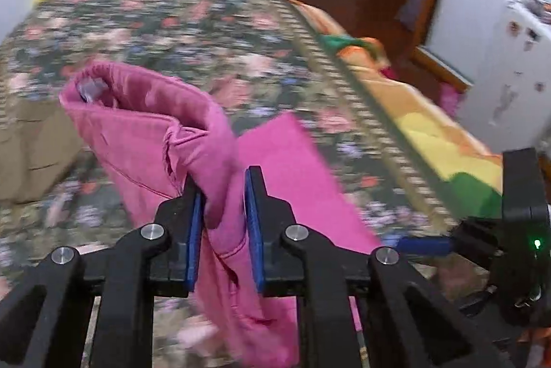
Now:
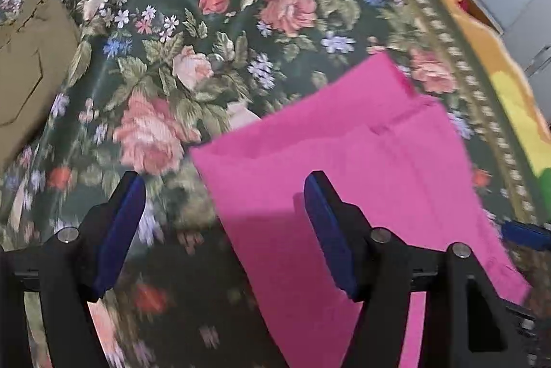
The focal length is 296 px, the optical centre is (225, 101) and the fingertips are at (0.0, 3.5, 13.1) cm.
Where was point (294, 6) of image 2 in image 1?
[235, 91]
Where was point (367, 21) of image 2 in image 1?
[284, 95]
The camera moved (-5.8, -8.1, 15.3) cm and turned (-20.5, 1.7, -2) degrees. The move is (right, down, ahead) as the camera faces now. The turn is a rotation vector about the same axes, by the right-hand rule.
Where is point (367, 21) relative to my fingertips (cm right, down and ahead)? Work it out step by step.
Match in image 1: (284, 95)
Lens distortion: too large to triangulate
Estimated depth ≈ 25.2 cm
Right of the camera ≈ 13.6 cm
Down from the camera ≈ -7.6 cm
Offset = (right, down, depth) − fingertips = (13.6, -7.6, 25.2) − (0.0, 3.5, 13.1) = (13.6, -11.1, 12.1) cm
Between the fingers? no
